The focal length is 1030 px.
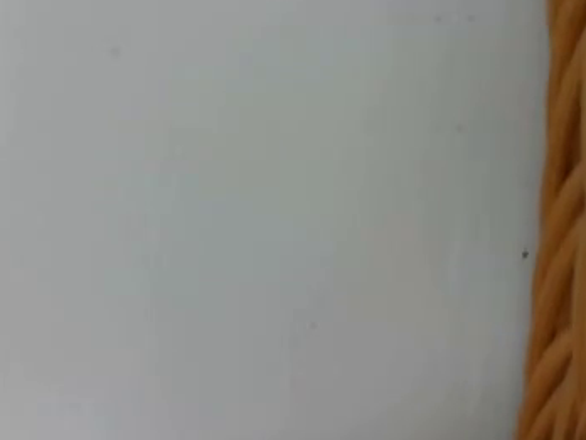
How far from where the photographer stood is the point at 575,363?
12.6cm

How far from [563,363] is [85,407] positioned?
6.6 cm

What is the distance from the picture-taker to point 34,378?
0.143 m

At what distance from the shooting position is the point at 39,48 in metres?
0.137

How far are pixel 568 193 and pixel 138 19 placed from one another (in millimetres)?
60

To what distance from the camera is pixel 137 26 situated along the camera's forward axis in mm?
138

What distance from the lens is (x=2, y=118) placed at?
0.448ft

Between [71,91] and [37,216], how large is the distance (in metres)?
0.017

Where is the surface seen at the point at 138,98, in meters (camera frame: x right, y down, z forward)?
(-0.021, -0.016, 0.139)

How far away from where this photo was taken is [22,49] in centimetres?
13.6

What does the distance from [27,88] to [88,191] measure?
0.051 feet

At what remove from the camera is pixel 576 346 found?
0.410 ft

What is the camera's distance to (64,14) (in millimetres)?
137

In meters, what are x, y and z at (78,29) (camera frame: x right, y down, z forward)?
(-0.028, -0.025, 0.135)

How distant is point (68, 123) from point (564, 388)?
0.073m

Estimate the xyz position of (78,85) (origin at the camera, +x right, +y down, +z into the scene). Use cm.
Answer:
(-2.8, -1.8, 13.7)

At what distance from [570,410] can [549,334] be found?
11 mm

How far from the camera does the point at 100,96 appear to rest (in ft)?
0.452
